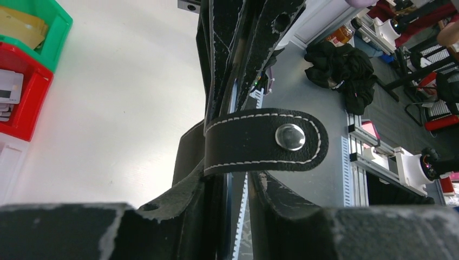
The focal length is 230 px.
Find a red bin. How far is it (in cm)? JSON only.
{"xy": [16, 62], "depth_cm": 34.2}
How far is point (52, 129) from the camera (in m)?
0.380
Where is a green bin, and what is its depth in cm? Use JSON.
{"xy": [56, 14], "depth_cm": 40.2}
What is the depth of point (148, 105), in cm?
48.0
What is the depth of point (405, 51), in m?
3.973
